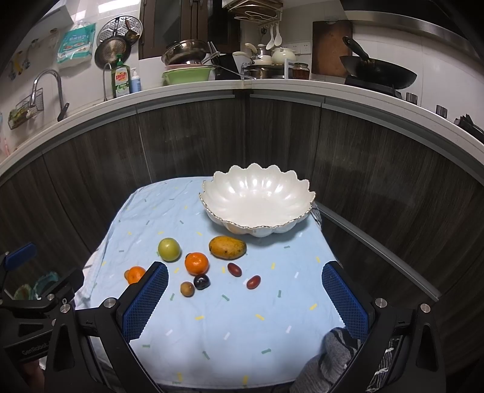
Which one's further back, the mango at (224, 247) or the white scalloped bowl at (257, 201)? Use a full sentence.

Of the mango at (224, 247) and the white scalloped bowl at (257, 201), the more distant from the viewpoint is the white scalloped bowl.

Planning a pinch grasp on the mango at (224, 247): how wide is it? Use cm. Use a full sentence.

The span of the mango at (224, 247) from edge to edge is 4.6 cm.

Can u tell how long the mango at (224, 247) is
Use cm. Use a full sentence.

In real life, the mango at (224, 247) is about 7.5 cm long.

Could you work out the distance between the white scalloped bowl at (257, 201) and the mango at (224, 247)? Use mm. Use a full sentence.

From the white scalloped bowl at (257, 201) to the mango at (224, 247) it is 209 mm.

